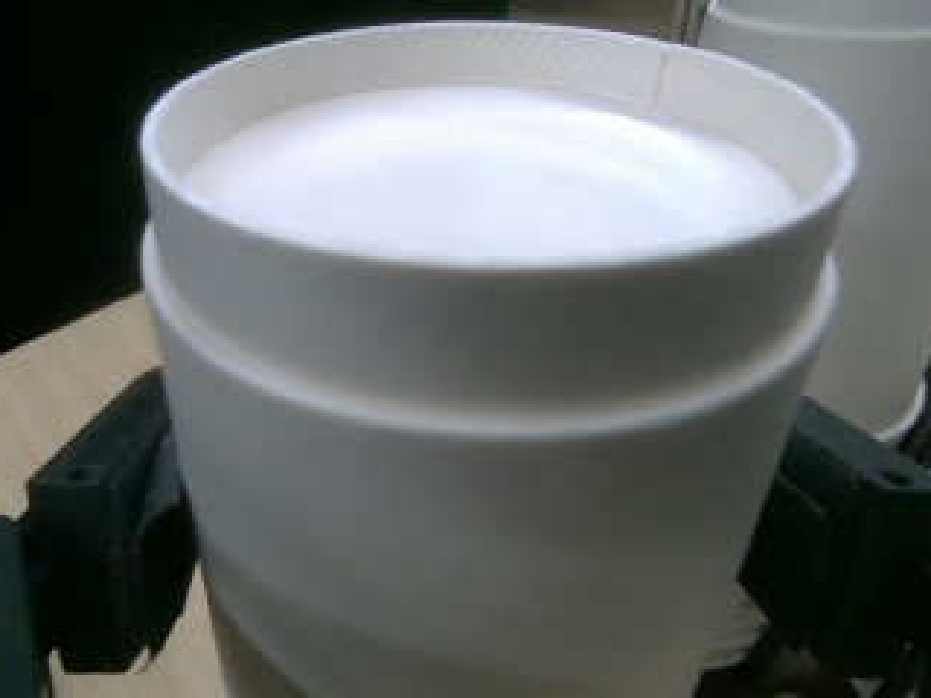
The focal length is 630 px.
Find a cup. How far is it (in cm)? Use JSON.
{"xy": [490, 312], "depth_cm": 4.1}
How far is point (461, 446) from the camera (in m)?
0.045
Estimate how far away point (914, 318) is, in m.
0.155
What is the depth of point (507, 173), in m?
0.071
